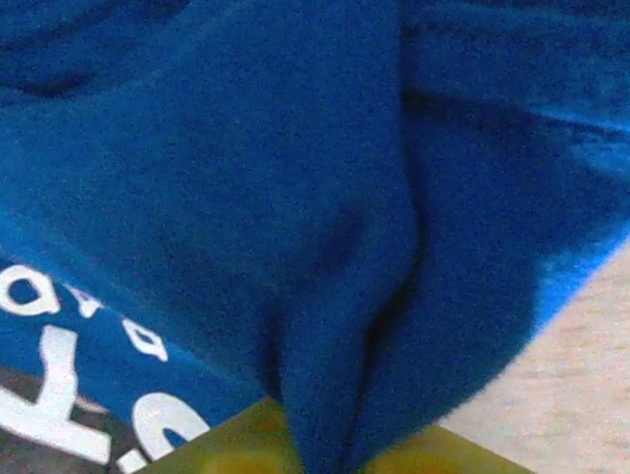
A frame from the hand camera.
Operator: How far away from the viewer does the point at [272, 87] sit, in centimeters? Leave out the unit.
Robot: 12.3
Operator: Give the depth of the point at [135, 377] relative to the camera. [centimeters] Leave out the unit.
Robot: 16.1
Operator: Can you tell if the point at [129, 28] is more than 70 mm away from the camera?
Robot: Yep
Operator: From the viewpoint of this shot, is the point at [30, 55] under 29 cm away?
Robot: Yep
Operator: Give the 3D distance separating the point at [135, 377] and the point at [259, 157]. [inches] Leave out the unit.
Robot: 3.2
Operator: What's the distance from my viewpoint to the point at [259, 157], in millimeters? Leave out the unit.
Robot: 121
